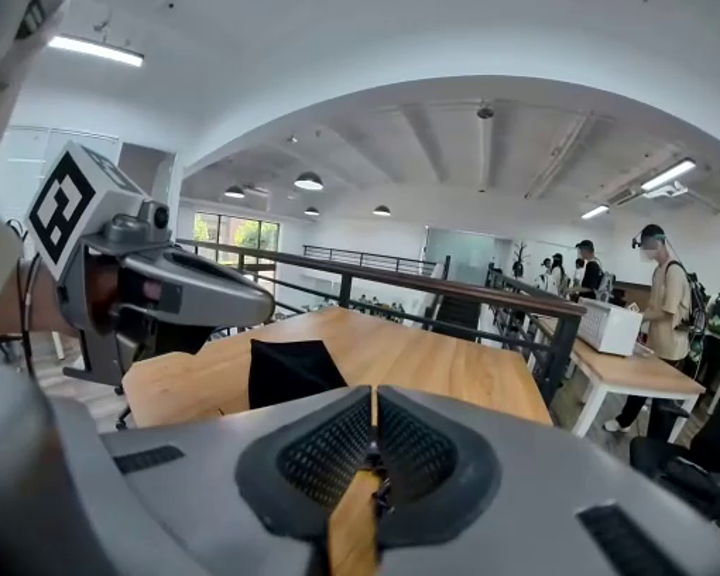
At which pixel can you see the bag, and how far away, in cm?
(292,369), 54.2 cm

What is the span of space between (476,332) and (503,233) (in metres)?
5.875

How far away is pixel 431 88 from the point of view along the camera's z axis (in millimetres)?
929

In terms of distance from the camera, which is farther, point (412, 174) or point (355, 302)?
point (412, 174)

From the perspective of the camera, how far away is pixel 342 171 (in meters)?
5.754

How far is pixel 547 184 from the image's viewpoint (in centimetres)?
350.0

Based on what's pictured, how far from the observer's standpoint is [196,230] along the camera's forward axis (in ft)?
17.191

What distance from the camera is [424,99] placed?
3.427ft

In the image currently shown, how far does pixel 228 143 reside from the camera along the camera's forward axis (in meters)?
1.926

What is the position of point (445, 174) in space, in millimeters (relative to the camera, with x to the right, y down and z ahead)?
(2299, -3109, 5094)

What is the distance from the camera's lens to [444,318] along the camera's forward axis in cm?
576.1

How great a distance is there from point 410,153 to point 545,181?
322.1 centimetres

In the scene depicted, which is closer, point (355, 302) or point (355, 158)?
point (355, 302)

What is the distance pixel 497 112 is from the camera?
2326 mm

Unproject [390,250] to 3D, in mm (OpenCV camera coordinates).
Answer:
(1007, -1246, 6981)

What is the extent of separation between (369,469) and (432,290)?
892 millimetres

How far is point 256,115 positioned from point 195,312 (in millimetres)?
2454

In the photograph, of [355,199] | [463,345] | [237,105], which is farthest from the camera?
[355,199]
